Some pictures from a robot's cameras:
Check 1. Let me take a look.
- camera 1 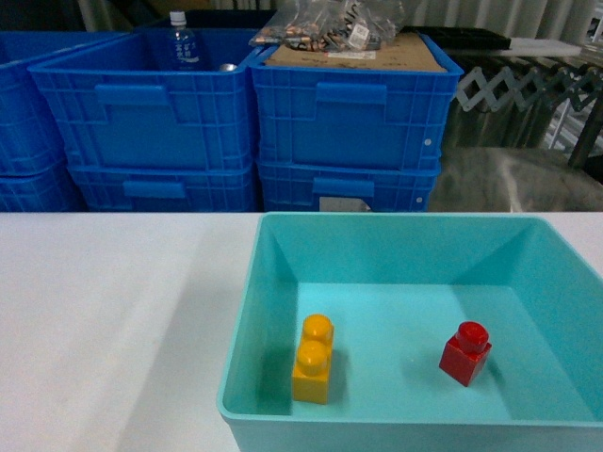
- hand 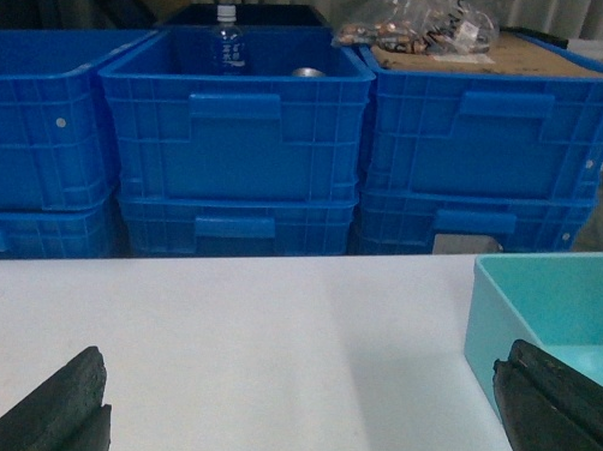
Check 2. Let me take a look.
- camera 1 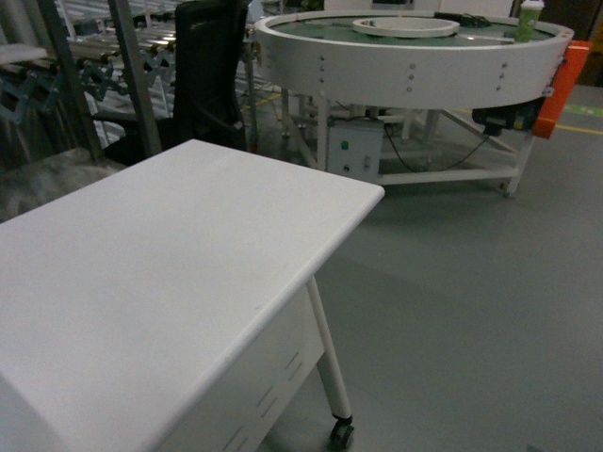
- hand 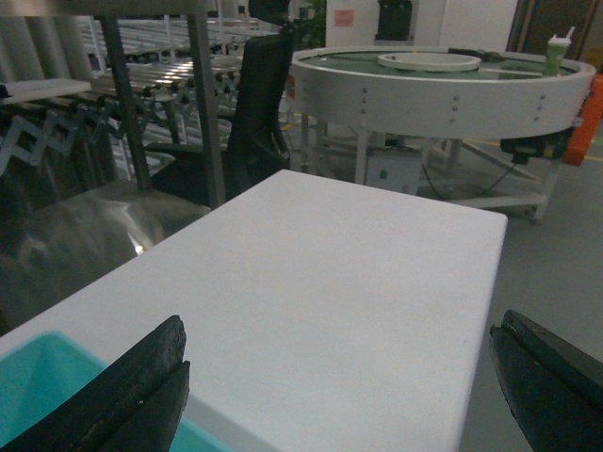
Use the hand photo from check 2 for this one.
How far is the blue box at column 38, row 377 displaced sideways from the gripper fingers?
Left 22.7 centimetres.
